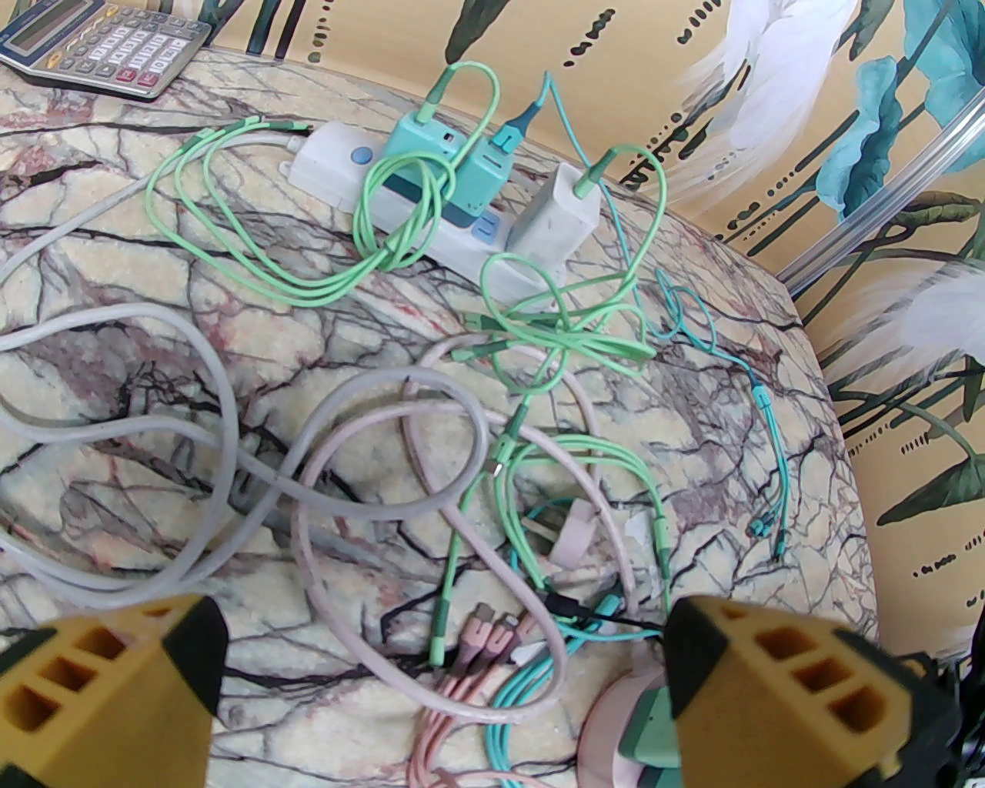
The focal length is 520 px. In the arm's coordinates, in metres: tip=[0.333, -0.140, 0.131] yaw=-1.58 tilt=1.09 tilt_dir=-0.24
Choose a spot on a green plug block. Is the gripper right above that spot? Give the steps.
Green plug block: pixel (648, 742)
Spot straight below the gripper: (299, 637)
Offset right in the image ~ 0.148 m
Offset up in the image ~ -0.061 m
Image right, in the arm's axes = (cos(yaw), sin(yaw)) = (cos(-1.58), sin(-1.58)) = (-0.009, -1.000)
Image up, in the arm's axes = (-sin(yaw), cos(yaw)) = (1.000, -0.009)
Move = offset right * image right + offset up * image up = 0.148 * (-0.009, -1.000) + (-0.061) * (1.000, -0.009) = (-0.062, -0.147) m
New position = tip + move = (0.333, -0.140) + (-0.062, -0.147) = (0.271, -0.287) m
Length of the move = sqrt((-0.062)**2 + (-0.147)**2) = 0.160 m
Lined up (within 0.02 m)? 0.160 >= 0.02, so no
